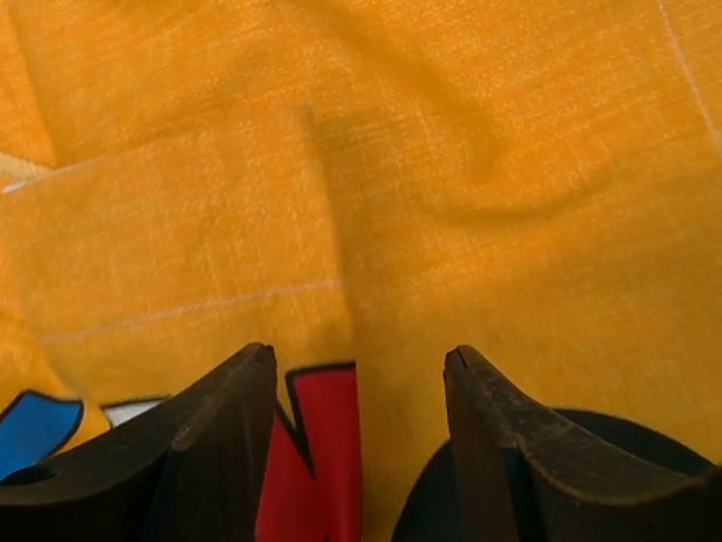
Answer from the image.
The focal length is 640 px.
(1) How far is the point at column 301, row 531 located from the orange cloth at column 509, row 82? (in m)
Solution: 0.154 m.
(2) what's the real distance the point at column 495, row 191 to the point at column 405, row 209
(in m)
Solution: 0.030 m.
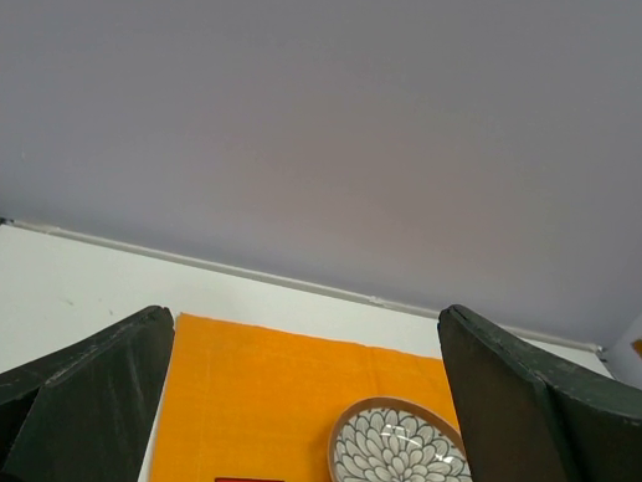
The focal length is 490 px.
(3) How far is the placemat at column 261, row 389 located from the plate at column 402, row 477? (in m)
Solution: 0.199 m.
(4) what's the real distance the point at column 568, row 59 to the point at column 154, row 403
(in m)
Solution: 0.723 m.
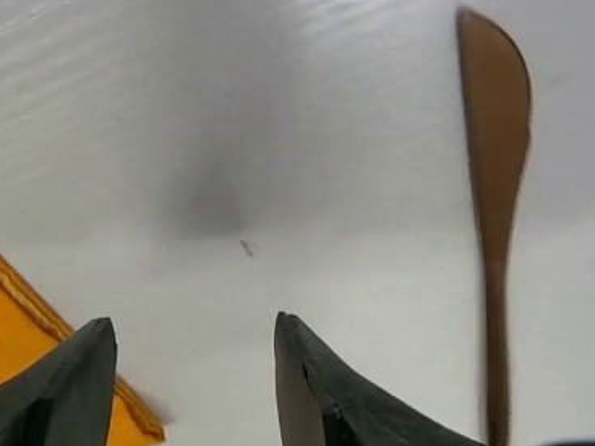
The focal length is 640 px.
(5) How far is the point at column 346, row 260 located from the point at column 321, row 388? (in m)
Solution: 0.084 m.
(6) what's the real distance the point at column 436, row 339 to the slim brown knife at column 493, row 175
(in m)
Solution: 0.062 m.
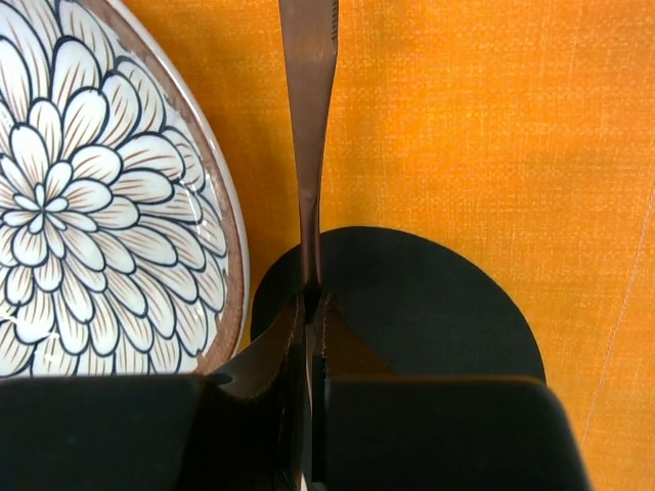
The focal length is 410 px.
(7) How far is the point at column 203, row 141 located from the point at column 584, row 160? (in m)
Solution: 0.124 m.
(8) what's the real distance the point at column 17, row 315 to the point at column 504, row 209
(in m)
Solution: 0.230 m.
